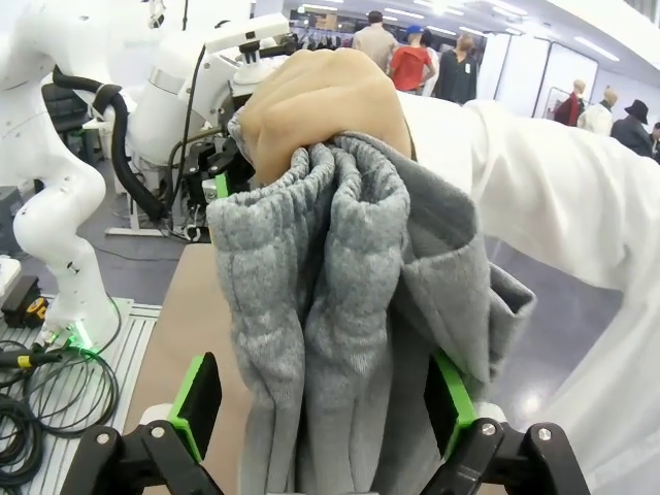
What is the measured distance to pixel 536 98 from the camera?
4.347 meters

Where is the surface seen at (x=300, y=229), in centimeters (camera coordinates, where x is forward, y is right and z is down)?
(11.5, -0.9, -0.9)

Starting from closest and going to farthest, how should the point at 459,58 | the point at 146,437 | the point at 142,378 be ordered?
the point at 146,437 < the point at 142,378 < the point at 459,58

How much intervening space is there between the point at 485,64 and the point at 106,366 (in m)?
6.549

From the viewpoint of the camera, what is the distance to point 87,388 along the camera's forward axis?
64.9 cm

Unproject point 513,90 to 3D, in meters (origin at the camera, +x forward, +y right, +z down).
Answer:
(4.762, 2.763, -2.524)

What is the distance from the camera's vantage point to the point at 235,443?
0.499m

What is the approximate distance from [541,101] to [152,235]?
5.020 meters

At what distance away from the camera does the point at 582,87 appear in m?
3.058

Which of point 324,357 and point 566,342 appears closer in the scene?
point 324,357

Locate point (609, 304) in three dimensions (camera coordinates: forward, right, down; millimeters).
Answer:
(2415, 2280, 381)

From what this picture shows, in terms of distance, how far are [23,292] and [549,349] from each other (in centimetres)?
252.5

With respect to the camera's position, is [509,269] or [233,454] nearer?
[233,454]

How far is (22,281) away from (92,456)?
106.4 cm

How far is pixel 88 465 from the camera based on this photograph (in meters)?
0.070

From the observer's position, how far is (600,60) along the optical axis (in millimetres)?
3869

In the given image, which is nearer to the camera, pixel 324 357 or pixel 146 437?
pixel 146 437

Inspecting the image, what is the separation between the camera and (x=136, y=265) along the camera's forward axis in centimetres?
216.6

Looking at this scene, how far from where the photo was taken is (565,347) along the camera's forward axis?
78.37 inches

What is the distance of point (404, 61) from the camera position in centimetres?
343.5

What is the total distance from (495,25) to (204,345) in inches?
256.04

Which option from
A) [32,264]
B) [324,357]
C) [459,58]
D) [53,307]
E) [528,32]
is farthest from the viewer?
[528,32]

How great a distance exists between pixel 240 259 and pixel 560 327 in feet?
8.609
